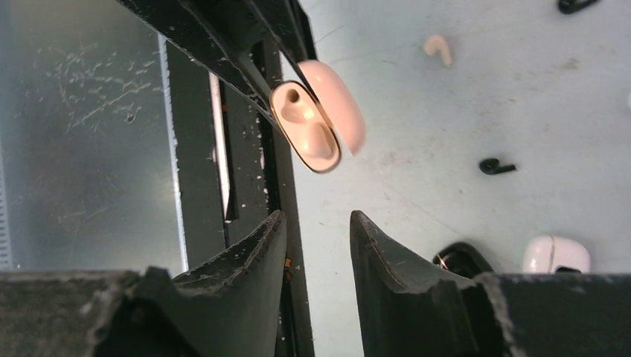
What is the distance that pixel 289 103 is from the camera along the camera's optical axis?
172 millimetres

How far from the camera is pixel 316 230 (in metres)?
0.35

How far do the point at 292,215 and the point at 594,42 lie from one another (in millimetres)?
319

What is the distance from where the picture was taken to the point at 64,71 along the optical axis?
18.24 inches

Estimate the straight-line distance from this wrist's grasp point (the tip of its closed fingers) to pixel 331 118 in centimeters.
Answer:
4.7

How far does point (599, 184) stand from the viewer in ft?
0.88

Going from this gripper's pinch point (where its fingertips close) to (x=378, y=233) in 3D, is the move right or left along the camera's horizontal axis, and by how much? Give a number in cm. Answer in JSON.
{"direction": "right", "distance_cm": 2.1}

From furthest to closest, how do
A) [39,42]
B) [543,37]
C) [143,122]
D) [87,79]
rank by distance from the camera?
1. [39,42]
2. [87,79]
3. [143,122]
4. [543,37]

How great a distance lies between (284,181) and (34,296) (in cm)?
33.2

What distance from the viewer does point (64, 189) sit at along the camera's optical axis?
0.47 meters

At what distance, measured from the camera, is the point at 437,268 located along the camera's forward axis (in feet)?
0.27

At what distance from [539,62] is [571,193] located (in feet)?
0.39

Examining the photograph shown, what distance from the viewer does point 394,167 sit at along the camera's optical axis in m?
0.32

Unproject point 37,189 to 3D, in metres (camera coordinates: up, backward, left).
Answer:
(-0.016, -0.486, 0.431)

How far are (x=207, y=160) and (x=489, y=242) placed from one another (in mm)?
318

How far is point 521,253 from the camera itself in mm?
286

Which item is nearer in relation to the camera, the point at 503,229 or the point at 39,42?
the point at 503,229

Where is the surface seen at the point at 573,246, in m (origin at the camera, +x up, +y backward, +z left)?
(-0.055, -0.258, -0.208)

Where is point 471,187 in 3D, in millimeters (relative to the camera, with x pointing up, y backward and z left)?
(-8, -298, -143)

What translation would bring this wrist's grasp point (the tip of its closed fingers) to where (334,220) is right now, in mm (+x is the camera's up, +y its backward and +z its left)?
(-26, -191, -18)

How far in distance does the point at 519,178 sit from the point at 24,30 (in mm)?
706

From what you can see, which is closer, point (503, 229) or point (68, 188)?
point (503, 229)

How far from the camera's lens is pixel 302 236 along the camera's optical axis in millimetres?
353

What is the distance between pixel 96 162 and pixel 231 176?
0.22 meters

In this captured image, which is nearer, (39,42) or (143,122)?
(143,122)

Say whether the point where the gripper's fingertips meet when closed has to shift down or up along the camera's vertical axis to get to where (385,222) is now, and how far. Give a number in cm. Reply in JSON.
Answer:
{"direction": "down", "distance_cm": 2.6}

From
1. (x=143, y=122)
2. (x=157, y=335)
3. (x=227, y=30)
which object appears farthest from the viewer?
(x=143, y=122)
